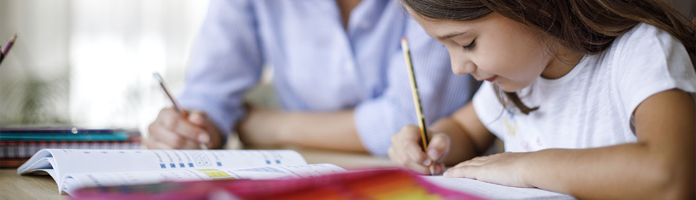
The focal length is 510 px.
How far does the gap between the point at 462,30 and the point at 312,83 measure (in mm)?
682

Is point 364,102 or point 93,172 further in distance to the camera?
point 364,102

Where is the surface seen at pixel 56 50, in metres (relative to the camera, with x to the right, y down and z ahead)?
(-1.83, -0.31, 3.18)

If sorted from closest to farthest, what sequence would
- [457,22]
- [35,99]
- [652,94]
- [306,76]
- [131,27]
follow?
[652,94] < [457,22] < [306,76] < [35,99] < [131,27]

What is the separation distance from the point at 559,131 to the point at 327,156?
17.3 inches

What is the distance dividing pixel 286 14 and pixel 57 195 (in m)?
0.82

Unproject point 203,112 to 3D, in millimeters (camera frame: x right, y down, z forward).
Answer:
(-321, 27, 1125)

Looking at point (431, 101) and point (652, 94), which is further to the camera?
point (431, 101)

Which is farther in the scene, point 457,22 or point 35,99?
point 35,99

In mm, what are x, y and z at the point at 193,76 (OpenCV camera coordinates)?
(-381, -57, 1248)

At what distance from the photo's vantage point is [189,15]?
351 cm

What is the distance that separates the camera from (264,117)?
50.3 inches

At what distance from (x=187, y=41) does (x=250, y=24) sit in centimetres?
238

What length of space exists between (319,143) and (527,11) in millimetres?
655

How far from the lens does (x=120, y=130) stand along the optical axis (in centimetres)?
105

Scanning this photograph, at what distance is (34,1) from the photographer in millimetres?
3123

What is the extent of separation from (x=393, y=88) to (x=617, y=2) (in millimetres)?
545

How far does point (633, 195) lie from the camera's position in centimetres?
45

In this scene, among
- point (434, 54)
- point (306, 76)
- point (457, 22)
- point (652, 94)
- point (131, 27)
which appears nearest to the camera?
point (652, 94)

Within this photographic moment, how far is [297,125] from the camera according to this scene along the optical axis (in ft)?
4.01

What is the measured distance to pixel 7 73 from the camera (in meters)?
2.84

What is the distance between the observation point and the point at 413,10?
67cm

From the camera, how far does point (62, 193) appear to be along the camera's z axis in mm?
517
